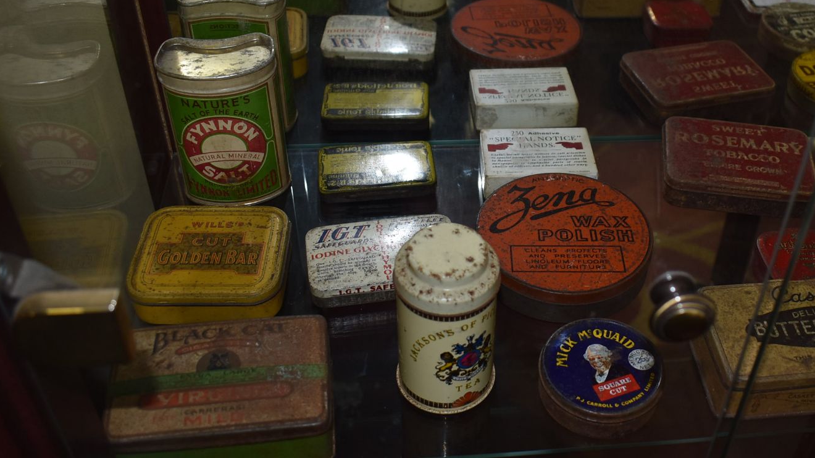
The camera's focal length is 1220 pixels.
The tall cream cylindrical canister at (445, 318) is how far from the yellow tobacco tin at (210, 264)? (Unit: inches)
7.3 inches

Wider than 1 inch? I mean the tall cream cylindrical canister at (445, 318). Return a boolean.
true

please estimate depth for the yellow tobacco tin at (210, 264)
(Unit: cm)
80.7 centimeters

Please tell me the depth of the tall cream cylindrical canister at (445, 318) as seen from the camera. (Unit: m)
0.721 meters

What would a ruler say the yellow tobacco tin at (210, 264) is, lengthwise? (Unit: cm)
11.0 centimeters

